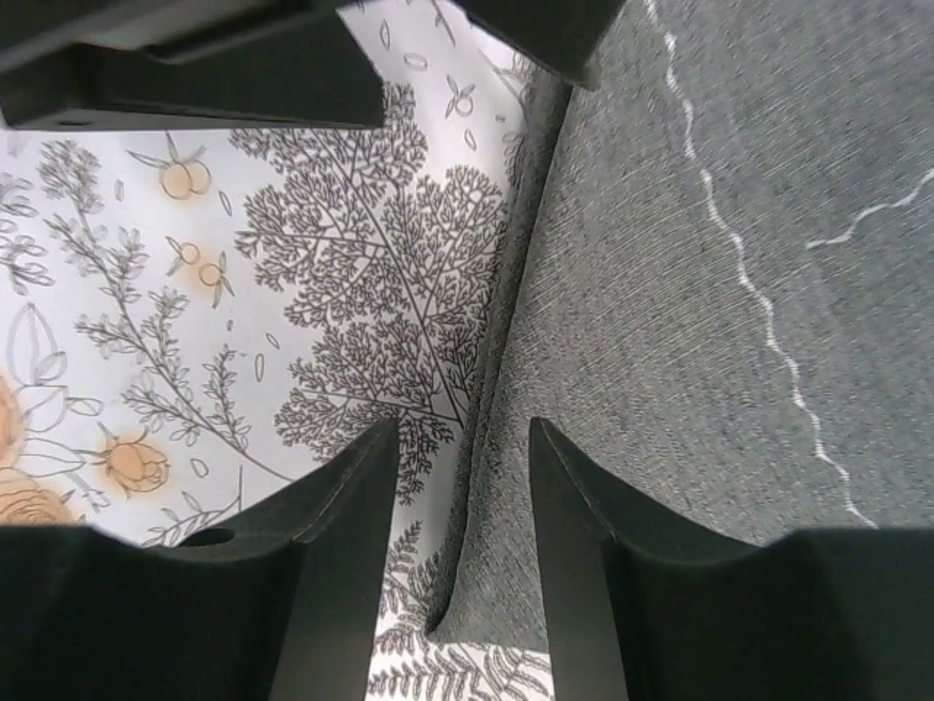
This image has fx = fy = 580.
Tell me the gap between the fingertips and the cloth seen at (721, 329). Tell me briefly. The gap between the jaw tips and the cloth seen at (721, 329) is about 10.1 cm.
